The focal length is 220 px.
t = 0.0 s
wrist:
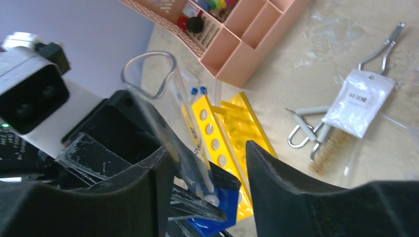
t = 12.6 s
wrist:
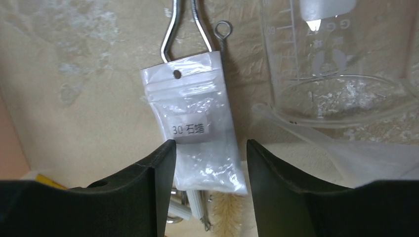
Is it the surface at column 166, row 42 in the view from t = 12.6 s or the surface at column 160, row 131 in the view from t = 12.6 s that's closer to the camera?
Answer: The surface at column 166, row 42 in the view from t = 12.6 s
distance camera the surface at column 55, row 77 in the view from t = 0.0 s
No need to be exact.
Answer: 137 mm
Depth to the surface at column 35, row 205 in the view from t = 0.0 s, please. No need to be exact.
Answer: 33 mm
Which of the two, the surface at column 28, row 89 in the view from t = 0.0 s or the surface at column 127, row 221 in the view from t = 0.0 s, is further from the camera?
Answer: The surface at column 28, row 89 in the view from t = 0.0 s
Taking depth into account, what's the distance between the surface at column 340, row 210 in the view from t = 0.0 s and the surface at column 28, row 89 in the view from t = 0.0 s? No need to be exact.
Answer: 160 mm
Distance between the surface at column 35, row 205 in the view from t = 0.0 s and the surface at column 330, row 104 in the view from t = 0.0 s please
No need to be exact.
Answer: 392 mm
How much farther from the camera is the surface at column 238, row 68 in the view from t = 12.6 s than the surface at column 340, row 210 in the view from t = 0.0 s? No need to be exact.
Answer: 89 mm
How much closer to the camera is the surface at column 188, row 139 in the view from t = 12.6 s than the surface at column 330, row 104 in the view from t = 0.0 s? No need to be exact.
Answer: 211 mm
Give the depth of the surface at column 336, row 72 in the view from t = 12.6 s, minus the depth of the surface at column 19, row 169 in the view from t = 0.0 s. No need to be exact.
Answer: -63 mm
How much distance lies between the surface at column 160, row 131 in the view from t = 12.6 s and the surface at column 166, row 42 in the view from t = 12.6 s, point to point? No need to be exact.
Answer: 68 mm
